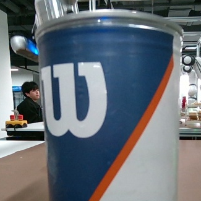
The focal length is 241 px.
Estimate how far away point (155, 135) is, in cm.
10.1
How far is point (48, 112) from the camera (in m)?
0.104
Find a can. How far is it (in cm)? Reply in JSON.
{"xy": [111, 139], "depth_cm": 9.5}
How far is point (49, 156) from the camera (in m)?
0.111
